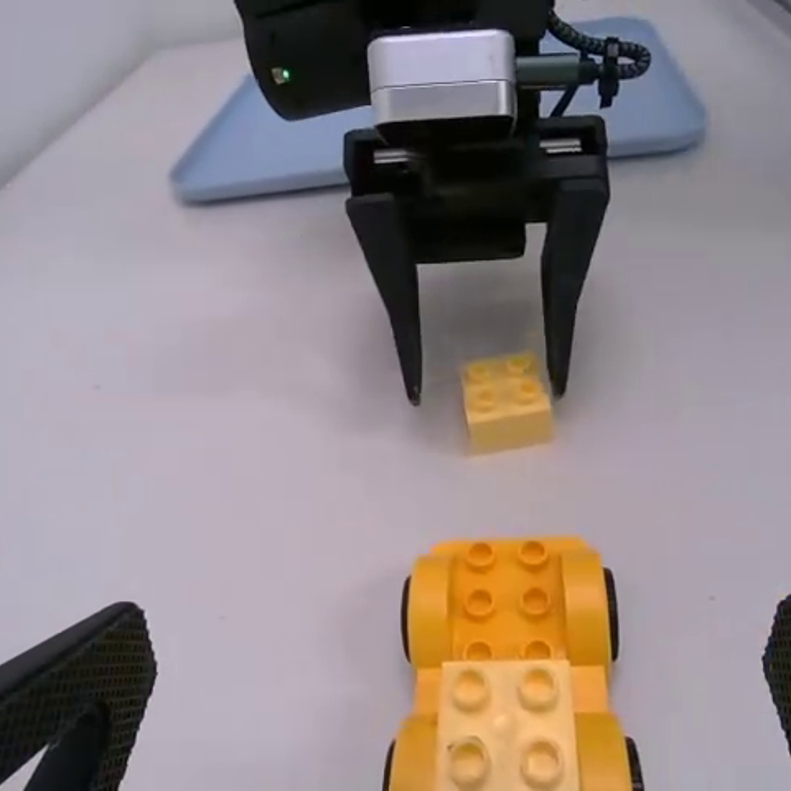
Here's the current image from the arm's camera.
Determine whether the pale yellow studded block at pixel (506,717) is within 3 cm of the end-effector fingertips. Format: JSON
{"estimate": false}
